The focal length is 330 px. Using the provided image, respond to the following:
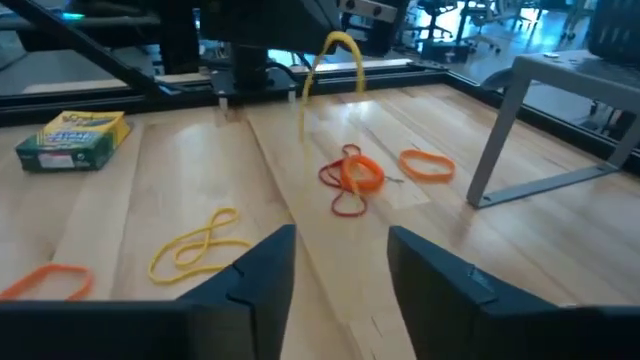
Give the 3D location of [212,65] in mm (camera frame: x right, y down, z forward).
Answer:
(-191, -211, 585)

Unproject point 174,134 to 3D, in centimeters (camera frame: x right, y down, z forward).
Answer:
(-18.4, -6.1, 41.5)

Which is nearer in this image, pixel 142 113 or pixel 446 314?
pixel 446 314

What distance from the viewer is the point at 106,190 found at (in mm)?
312

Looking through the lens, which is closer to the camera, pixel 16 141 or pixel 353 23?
pixel 353 23

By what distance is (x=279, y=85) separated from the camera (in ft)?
1.672

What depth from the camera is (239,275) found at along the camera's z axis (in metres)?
0.068

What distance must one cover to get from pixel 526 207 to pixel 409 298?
11.07 inches

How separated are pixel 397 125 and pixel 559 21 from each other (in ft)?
17.397

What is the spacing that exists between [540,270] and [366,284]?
0.136 meters

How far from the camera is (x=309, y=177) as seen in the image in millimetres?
340

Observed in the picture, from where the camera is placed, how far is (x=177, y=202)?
301 mm

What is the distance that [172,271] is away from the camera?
0.234 metres

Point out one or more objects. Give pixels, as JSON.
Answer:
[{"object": "band", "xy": [335, 60]}]

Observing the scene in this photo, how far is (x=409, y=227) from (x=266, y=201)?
0.433ft

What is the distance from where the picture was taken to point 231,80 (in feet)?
1.709

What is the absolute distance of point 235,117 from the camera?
1.526ft

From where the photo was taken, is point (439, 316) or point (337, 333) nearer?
point (439, 316)
